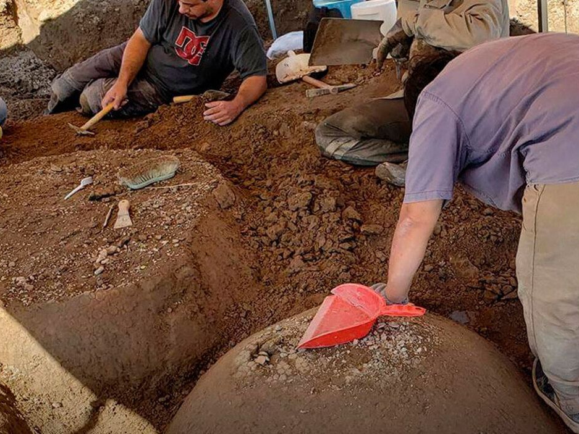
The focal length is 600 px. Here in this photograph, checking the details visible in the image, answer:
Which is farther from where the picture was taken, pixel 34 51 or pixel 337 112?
pixel 34 51

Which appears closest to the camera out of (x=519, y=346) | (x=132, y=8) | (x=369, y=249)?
(x=519, y=346)

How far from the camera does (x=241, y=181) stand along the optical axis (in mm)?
2948

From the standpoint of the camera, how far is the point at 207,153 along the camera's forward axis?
325 centimetres

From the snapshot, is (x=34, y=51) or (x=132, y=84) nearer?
(x=132, y=84)

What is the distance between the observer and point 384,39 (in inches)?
108

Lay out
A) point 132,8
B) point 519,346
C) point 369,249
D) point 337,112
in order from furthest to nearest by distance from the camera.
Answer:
point 132,8, point 337,112, point 369,249, point 519,346

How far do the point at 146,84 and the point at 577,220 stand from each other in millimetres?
3186

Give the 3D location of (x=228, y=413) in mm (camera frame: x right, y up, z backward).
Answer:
(-157, -509, -1549)

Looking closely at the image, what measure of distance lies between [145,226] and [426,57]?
1.25 meters

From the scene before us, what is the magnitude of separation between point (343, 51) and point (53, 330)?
2119 millimetres

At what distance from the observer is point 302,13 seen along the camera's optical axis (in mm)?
5537

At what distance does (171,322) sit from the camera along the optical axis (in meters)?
2.13

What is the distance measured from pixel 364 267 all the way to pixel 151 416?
0.98 metres

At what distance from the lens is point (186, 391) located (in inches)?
83.1

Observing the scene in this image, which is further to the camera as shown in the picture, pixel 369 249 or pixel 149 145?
pixel 149 145

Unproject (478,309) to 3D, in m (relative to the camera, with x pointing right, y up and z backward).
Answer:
(0.69, -0.34, -2.20)

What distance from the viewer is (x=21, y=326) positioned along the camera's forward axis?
80.2 inches

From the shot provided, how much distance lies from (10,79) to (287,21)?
8.30ft

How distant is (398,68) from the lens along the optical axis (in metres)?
3.27

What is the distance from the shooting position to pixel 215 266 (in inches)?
92.0

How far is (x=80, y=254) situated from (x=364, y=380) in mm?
1268

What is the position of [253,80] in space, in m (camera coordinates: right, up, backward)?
(-0.22, 0.84, -3.66)
